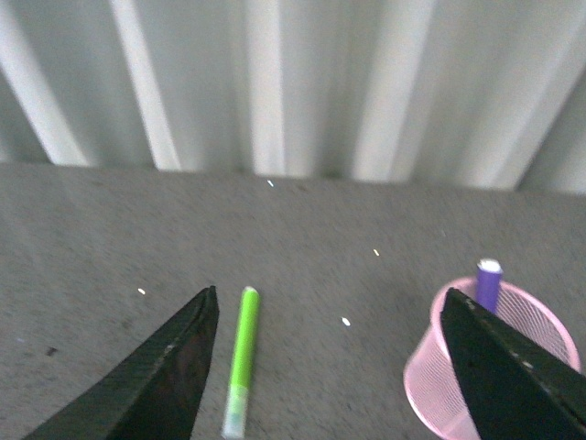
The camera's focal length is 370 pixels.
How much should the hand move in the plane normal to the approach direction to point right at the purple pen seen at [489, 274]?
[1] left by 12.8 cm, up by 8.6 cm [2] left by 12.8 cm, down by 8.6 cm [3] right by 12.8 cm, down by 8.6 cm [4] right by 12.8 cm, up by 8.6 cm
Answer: 3
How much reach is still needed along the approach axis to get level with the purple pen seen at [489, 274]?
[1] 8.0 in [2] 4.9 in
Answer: 2
